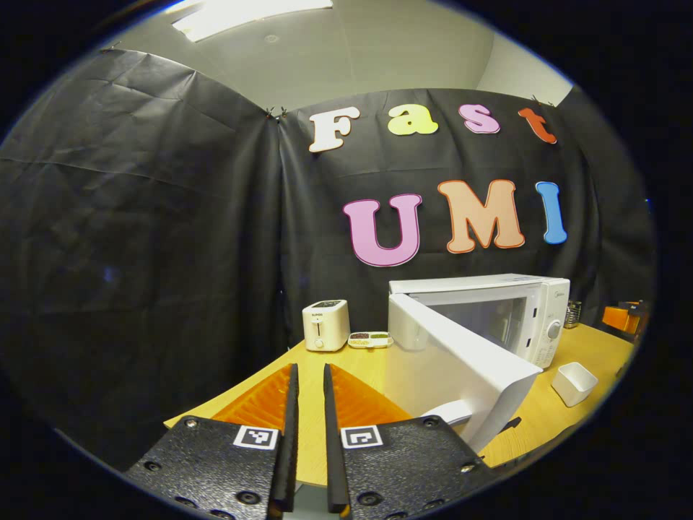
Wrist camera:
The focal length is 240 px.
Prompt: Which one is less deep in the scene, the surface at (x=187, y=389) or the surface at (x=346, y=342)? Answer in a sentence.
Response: It's the surface at (x=187, y=389).

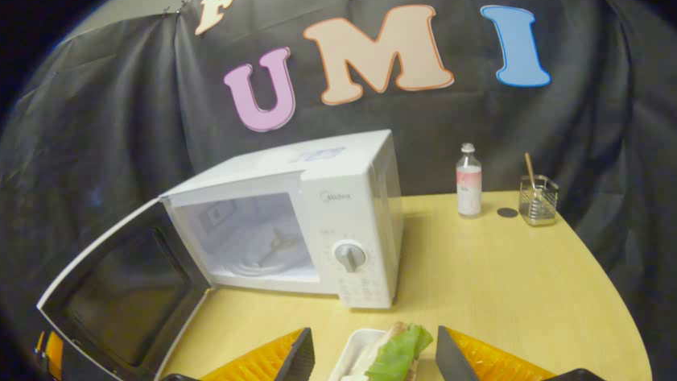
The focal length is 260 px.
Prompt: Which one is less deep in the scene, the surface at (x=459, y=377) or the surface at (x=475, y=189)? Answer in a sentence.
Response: It's the surface at (x=459, y=377).

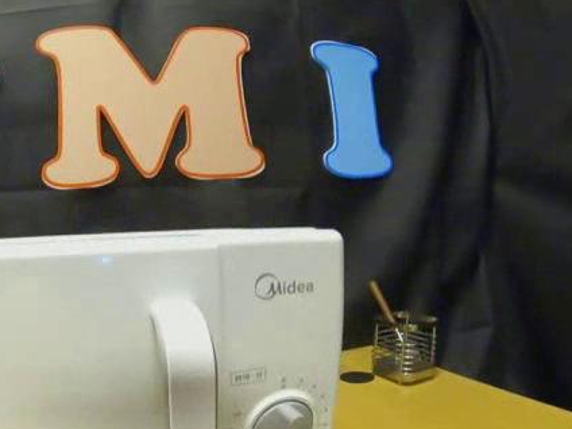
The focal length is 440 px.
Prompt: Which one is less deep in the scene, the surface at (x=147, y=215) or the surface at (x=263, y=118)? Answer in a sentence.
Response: It's the surface at (x=147, y=215).

